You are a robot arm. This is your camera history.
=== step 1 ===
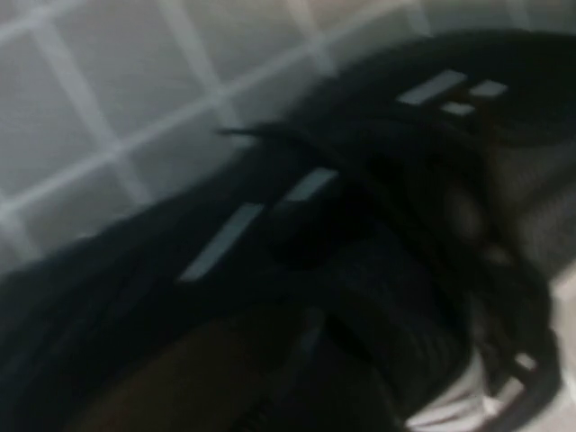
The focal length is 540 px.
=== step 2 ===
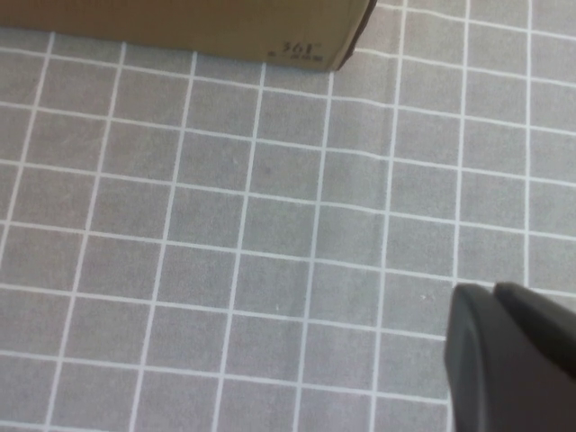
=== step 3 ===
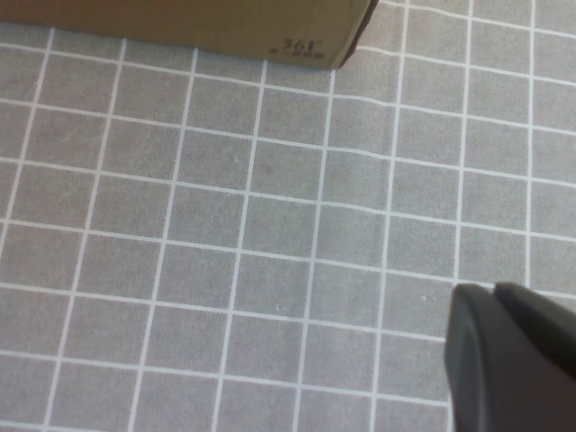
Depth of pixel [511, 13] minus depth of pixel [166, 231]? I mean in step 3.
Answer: ~6 cm
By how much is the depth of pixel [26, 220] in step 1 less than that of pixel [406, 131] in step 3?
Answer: 20 cm
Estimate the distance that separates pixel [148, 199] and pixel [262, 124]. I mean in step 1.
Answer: ~5 cm
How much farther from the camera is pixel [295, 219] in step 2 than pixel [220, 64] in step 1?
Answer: 17 cm
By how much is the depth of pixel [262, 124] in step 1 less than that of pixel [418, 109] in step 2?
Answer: 19 cm
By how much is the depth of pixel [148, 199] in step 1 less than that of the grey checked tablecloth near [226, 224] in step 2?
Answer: 17 cm
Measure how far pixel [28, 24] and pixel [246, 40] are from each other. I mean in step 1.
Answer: ~7 cm
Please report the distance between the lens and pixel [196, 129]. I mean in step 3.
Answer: ~36 cm
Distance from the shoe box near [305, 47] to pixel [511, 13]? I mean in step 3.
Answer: ~17 cm
